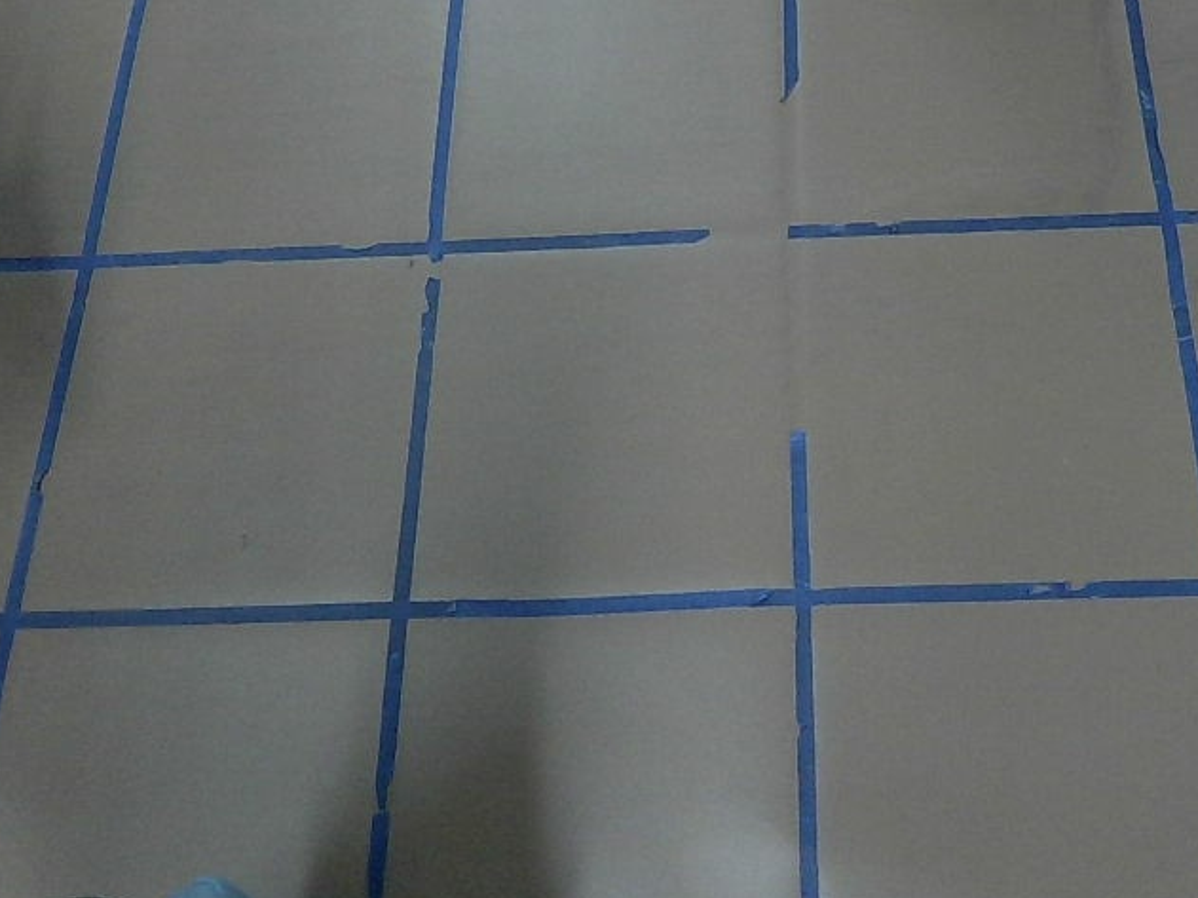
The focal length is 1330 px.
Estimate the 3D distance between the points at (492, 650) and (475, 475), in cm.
10.8
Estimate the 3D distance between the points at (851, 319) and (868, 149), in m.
0.12
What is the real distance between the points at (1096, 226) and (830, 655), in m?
0.33
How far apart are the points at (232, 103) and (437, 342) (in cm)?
25.1
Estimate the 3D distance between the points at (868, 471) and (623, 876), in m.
0.27
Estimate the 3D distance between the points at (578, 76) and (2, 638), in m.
0.51
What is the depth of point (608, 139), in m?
0.92
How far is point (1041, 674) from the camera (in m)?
0.76
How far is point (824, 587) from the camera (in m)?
0.79
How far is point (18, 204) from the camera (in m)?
0.93
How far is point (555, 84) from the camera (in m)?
0.94
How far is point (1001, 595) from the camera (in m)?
0.78
